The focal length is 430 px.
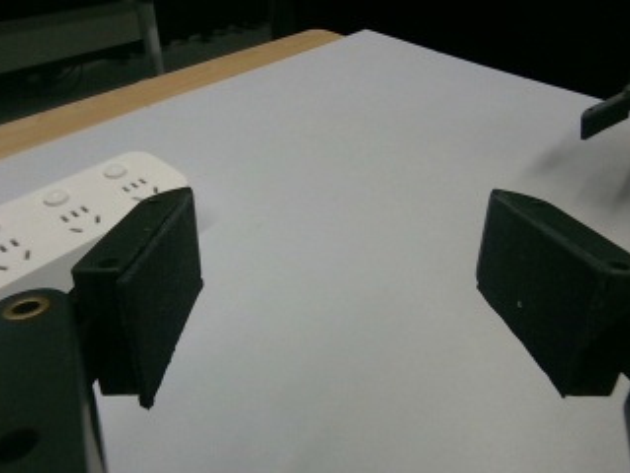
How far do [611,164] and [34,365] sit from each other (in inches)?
19.51

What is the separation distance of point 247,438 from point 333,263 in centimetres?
12.8

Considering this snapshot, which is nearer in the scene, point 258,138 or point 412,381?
point 412,381

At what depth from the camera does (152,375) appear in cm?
8.2

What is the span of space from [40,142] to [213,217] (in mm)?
221

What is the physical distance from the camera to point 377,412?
0.703ft

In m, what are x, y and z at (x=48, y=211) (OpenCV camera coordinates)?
(-0.162, -0.015, 0.256)

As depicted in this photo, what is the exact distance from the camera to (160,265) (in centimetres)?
8.5

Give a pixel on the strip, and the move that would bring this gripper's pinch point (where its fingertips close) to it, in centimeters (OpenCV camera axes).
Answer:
(10, 245), offset (-17.3, 0.9, 12.6)

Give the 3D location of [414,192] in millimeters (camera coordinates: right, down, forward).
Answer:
(84, -37, 361)

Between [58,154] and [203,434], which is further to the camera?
[58,154]

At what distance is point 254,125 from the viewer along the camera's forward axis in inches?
16.78

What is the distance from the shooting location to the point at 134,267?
0.246 ft

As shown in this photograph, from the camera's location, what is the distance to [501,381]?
233 millimetres

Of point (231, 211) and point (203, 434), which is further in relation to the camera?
point (231, 211)

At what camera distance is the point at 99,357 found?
76mm

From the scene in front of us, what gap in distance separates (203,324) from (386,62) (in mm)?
478

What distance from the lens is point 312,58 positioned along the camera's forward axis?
0.58 m
